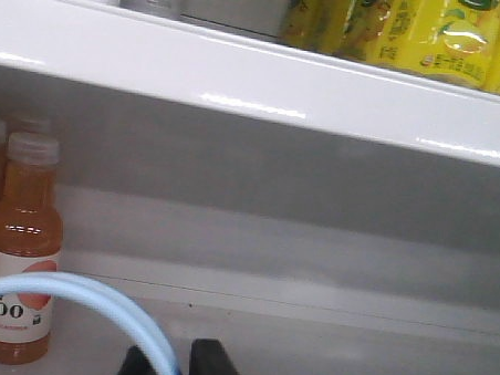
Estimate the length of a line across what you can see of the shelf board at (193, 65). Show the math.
True size: about 3.1 cm
Edge pixels: (186, 103), (201, 28)
Size in the image = sqrt((201 - 186)^2 + (103 - 28)^2) = 76 px
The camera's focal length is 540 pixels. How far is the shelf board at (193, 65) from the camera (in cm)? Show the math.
Distance = focal length * true size / size in the image = 540 * 3.1 / 76 = 22.0 cm
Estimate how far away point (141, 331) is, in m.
0.11
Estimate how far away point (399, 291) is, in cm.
71.0
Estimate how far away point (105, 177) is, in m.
0.62
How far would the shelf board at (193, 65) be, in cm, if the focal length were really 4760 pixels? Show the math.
Distance = focal length * true size / size in the image = 4760 * 3.1 / 76 = 194.2 cm
